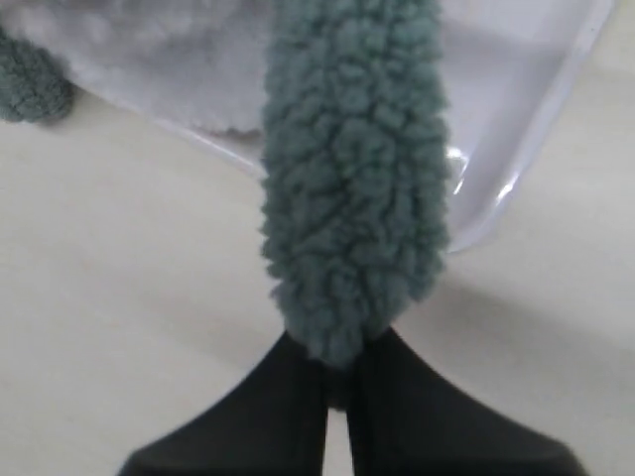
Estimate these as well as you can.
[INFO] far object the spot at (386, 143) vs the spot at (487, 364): the spot at (487, 364)
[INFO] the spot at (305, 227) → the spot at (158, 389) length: 187 millimetres
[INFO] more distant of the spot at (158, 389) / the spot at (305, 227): the spot at (158, 389)
